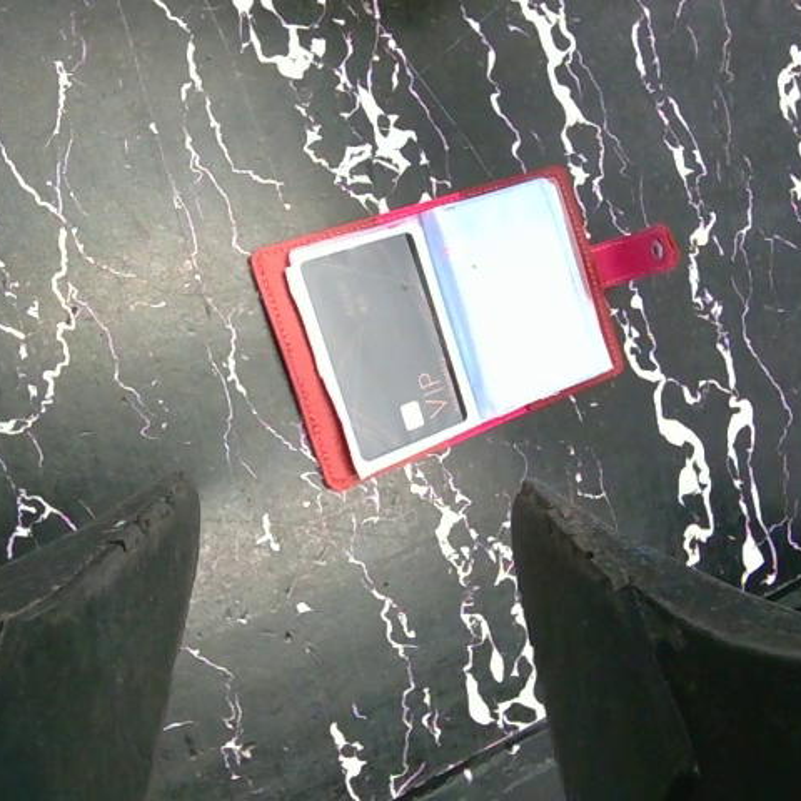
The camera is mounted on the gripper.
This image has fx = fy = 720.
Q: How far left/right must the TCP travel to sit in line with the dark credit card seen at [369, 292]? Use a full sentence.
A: To line the gripper up with the dark credit card seen at [369, 292], it needs to move 0.005 m to the right.
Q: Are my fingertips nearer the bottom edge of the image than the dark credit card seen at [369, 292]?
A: Yes.
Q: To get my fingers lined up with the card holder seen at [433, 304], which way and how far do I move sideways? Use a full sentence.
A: The lateral shift required before the jaws line up with the card holder seen at [433, 304] is 0.032 m to the right.
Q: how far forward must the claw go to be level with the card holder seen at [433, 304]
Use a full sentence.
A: The along-axis distance from the fingertips to the card holder seen at [433, 304] works out to 0.150 m.
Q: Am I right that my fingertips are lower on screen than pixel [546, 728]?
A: No.
